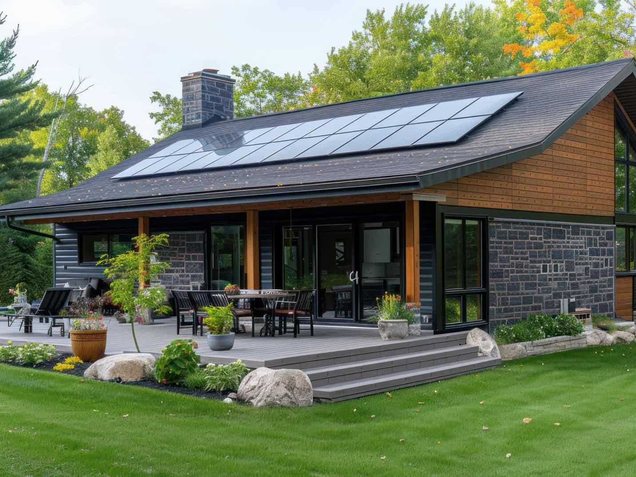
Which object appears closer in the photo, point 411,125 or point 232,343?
point 232,343

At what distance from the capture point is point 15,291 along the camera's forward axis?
50.0 feet

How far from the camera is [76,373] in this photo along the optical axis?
9426mm

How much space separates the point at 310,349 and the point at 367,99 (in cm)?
957

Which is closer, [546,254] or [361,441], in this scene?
[361,441]

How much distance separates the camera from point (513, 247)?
13033mm

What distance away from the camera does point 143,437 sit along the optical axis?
6.56 m

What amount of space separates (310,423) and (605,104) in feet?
35.4

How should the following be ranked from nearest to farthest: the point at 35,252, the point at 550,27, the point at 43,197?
the point at 43,197 < the point at 35,252 < the point at 550,27

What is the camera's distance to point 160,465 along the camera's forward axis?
19.0 feet

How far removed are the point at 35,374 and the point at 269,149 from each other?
25.7 ft

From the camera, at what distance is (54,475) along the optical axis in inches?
215

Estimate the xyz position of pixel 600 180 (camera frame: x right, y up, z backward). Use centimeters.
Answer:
(562, 115, -1524)

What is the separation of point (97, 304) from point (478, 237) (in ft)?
23.8

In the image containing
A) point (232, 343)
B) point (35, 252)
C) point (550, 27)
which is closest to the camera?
point (232, 343)

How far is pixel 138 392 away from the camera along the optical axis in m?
8.30

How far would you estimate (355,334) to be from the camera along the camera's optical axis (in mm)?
11668

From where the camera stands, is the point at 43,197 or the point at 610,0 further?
the point at 610,0

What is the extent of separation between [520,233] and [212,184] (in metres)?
5.39

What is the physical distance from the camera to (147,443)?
6.35 m

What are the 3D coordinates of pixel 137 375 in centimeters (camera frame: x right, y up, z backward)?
(-211, -159, -898)

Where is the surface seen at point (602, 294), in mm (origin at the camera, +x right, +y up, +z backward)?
(5672, -1107, -15259)

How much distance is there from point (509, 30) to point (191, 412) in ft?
107
